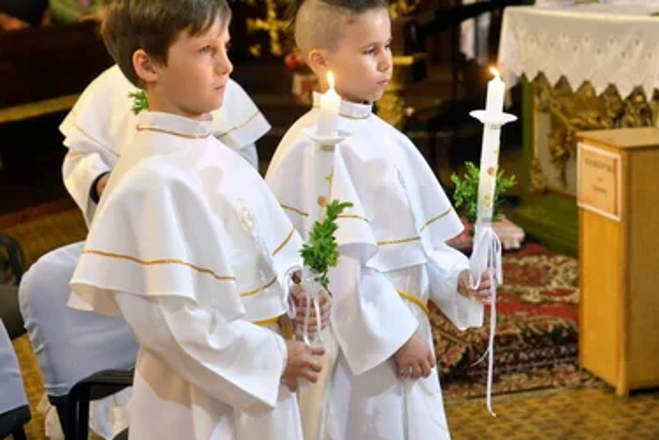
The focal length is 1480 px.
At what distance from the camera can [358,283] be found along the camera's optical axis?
3039 mm

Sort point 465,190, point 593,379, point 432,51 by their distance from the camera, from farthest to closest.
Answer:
point 432,51, point 593,379, point 465,190

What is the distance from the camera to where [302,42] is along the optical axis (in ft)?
10.4

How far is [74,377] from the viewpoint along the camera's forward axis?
3451mm

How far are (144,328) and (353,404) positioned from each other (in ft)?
2.46

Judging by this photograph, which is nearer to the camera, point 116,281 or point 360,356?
point 116,281

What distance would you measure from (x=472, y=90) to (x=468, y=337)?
15.1ft

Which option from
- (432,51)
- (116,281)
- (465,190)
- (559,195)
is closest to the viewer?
(116,281)

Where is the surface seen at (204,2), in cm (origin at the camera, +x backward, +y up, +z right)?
(-259, 38, -22)

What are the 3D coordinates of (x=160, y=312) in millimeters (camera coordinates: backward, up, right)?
(-2521, -158, -288)

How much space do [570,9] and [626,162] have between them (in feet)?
6.23

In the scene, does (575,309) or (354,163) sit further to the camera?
(575,309)

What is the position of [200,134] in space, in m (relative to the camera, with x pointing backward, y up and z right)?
(-2.63, 0.15, -0.23)

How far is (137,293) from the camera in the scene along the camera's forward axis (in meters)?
2.53

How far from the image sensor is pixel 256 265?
2654 mm

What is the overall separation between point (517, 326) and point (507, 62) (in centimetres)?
186

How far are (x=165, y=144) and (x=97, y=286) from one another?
28 centimetres

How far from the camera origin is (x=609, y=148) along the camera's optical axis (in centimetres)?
522

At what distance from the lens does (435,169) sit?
27.2ft

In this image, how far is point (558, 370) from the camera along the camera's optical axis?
5565 millimetres

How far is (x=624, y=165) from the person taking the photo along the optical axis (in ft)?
16.8

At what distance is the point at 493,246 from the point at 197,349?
0.78m
